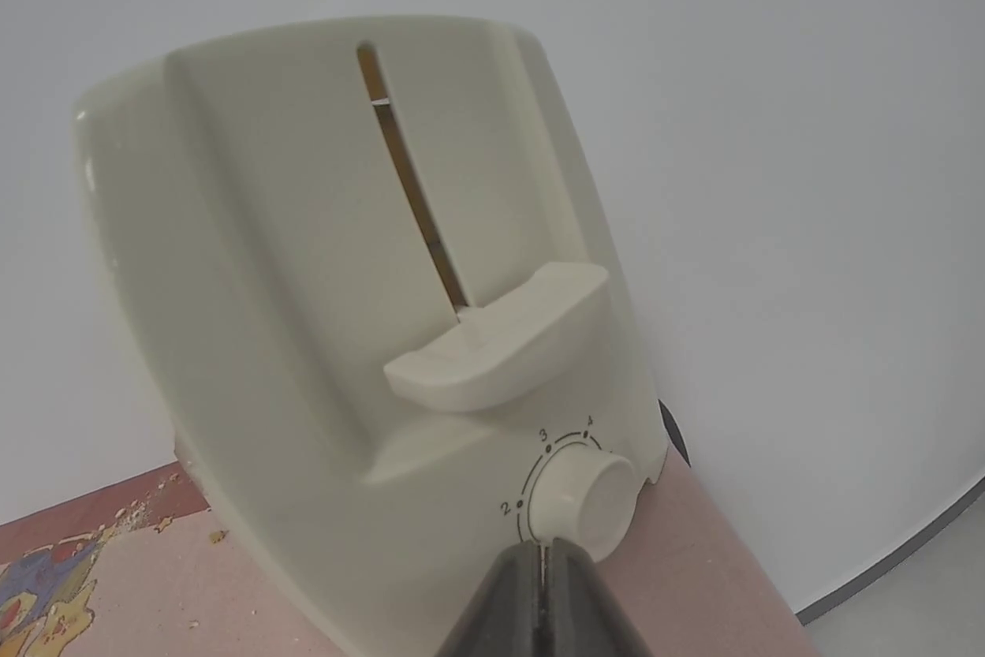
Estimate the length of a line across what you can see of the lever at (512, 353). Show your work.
True size ≈ 2.1 cm
Opposite edges: (485, 305), (533, 389)
Size in the image = √((533 - 485)² + (389 - 305)²) = 97 px
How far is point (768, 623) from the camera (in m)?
0.088
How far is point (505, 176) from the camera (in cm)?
9.6
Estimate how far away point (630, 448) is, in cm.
12.9
